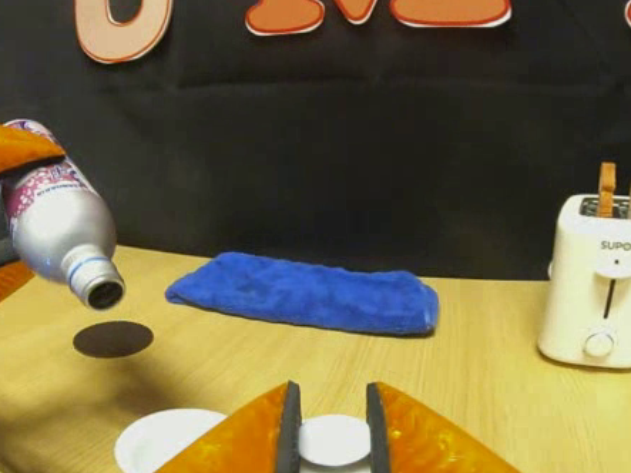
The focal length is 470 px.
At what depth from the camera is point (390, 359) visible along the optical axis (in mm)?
466

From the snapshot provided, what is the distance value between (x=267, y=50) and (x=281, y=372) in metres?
0.50

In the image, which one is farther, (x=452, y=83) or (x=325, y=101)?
(x=325, y=101)

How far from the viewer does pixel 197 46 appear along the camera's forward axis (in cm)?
65.5

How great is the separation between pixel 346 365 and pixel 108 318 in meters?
0.33

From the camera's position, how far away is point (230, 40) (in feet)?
2.08

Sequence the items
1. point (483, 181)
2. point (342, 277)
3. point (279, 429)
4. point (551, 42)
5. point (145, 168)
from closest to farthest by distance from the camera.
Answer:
point (279, 429) → point (551, 42) → point (483, 181) → point (342, 277) → point (145, 168)

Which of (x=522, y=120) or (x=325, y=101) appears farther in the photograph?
(x=325, y=101)

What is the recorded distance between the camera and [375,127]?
0.60 meters

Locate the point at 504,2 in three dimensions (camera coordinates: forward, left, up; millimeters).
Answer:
(461, -237, 325)

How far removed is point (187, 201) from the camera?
0.76 m

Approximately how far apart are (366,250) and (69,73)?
701mm

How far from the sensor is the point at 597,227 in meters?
0.35

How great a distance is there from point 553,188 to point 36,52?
40.59 inches

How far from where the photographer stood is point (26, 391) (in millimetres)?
379

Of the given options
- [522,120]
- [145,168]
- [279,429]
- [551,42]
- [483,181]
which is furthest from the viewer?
[145,168]

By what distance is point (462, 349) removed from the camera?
46.9cm

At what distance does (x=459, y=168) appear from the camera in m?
0.58

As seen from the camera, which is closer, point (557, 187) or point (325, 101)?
point (557, 187)

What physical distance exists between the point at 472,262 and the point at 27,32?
41.14 inches

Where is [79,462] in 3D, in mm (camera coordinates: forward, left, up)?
(286, 186, -209)

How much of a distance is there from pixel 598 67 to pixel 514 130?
0.485 ft

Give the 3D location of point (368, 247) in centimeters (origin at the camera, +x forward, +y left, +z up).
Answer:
(67.9, -7.9, -1.9)
